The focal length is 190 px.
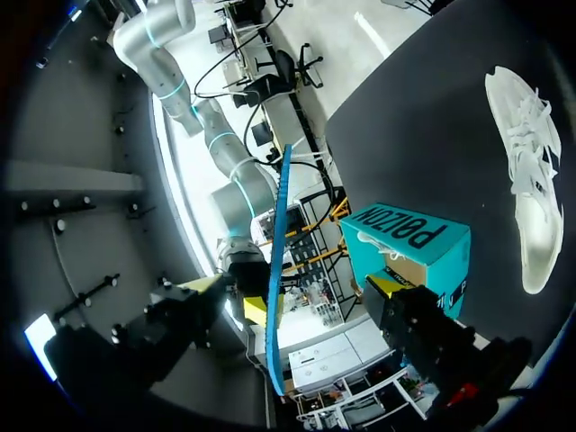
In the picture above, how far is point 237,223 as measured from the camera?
377 mm

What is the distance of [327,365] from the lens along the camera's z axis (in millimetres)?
2117

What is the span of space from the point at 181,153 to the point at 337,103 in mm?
2662

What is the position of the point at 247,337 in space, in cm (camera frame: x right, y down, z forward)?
(-90.5, 256.2, 318.4)

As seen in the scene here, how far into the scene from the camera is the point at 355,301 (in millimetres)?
3278

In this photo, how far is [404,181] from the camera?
1.460 feet

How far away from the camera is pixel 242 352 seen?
295.0 centimetres

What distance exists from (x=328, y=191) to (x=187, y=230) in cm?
238.3

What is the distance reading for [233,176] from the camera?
41.9 cm

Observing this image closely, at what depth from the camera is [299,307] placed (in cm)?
335.2

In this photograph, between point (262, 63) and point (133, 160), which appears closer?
point (262, 63)

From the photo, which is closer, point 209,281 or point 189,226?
point 209,281

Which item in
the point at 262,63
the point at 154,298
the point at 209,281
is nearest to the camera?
the point at 154,298

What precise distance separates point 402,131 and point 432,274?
32.9 cm

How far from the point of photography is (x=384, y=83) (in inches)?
13.54

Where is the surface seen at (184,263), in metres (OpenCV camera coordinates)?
(-1.907, 0.910, 2.867)

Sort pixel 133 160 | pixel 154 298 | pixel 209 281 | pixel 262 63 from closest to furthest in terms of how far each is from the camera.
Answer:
pixel 154 298 < pixel 209 281 < pixel 262 63 < pixel 133 160

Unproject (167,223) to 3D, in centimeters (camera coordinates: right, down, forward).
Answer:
(-216.2, 20.9, 278.4)

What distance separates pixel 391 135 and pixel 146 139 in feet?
12.604

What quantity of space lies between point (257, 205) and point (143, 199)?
11.341 feet

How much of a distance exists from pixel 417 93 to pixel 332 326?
3.520 meters

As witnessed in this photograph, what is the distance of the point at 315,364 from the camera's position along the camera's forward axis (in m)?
2.210

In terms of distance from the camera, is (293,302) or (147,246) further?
(293,302)
